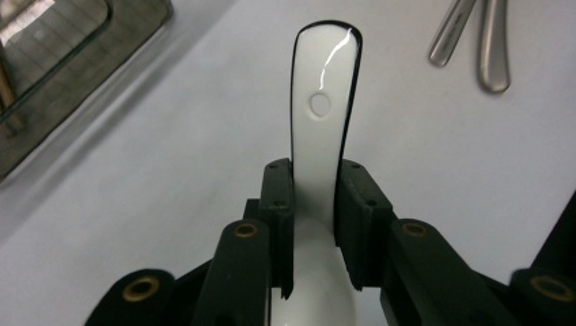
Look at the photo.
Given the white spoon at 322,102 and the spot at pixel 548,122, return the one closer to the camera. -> Should be the white spoon at 322,102.
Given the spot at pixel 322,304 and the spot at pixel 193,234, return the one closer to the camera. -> Should be the spot at pixel 322,304.
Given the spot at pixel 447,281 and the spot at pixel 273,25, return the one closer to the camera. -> Should be the spot at pixel 447,281.
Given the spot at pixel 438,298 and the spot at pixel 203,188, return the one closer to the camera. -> Should be the spot at pixel 438,298.
